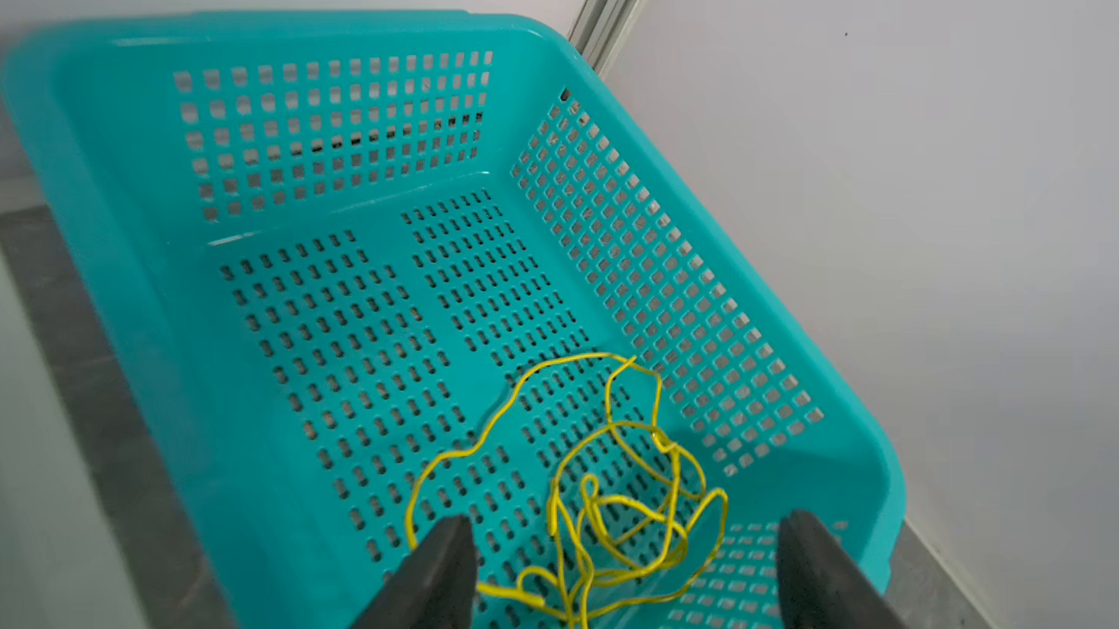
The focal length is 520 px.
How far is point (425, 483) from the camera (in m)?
0.25
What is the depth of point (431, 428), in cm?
26.6
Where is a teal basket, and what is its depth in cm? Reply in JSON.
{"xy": [370, 207], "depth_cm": 32.1}
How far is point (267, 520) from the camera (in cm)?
14.1
